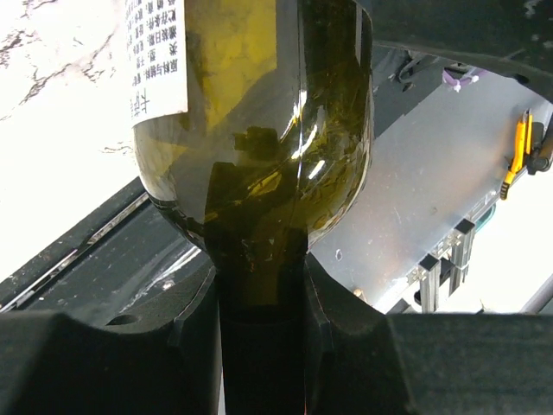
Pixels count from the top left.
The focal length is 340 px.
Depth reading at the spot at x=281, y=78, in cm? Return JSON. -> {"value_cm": 8.2}
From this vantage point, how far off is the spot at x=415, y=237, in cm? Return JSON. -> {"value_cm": 60.2}
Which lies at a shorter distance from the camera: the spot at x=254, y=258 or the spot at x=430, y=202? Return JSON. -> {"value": "spot at x=254, y=258"}
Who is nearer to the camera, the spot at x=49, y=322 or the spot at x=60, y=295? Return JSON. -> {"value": "spot at x=49, y=322"}
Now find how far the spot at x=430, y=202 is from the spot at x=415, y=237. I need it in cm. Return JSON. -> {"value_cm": 7.1}
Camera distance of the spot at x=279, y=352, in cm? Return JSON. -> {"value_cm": 10.9}
